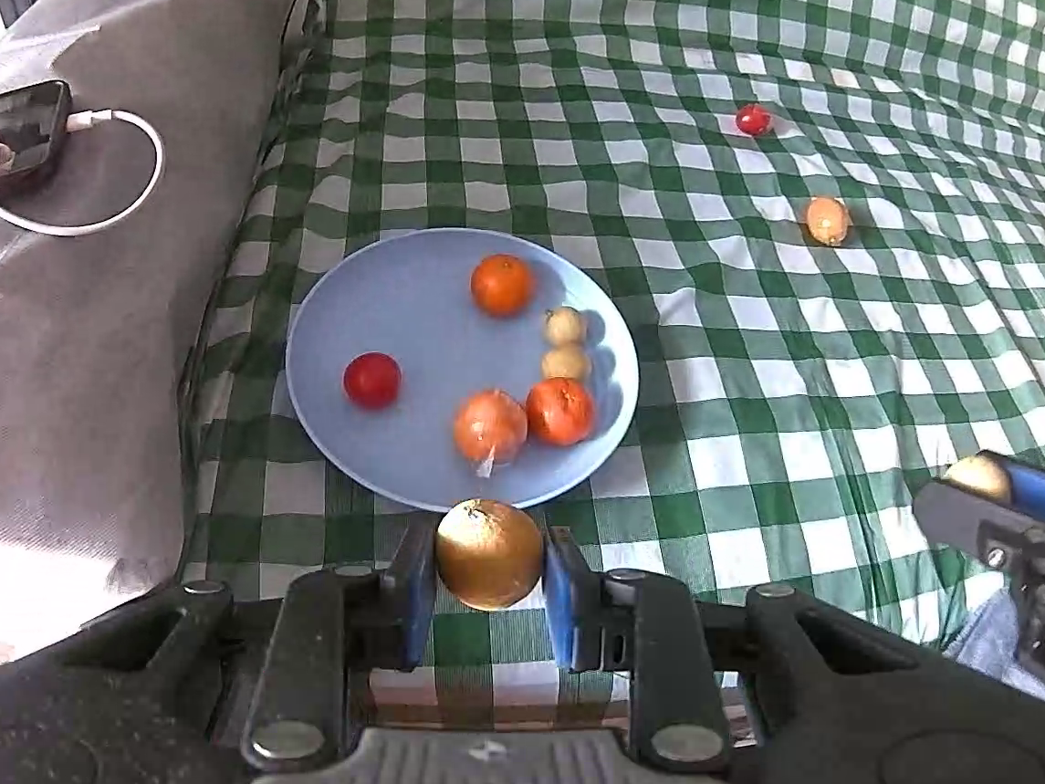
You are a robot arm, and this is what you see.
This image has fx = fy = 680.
A shout from the camera bounces off each object. Which of the round brown fruit at [488, 545] or the red round fruit at [371, 381] sends its echo back slower?
=> The red round fruit
Turn the image a quarter turn counterclockwise. Which of the red round fruit at [371, 381] or the round brown fruit at [488, 545] would then be further right?
=> The round brown fruit
Reading the photo row by row from the bottom, which of the red round fruit at [371, 381] or the round brown fruit at [488, 545] would you reach first?
=> The round brown fruit
